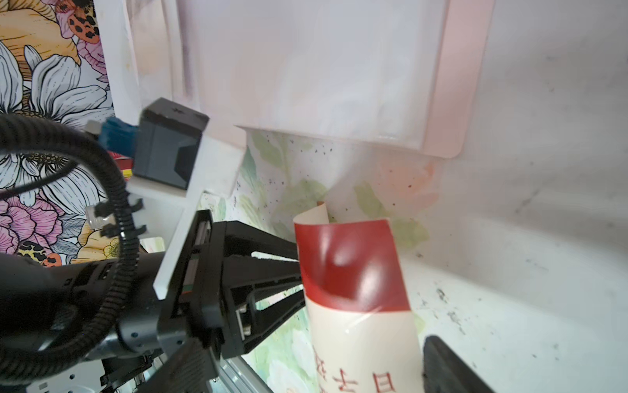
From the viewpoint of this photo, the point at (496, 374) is 144 mm away.
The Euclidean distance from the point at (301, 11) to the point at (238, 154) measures 105 mm.
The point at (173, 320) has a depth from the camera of 131 mm.
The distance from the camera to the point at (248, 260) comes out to 164 mm.
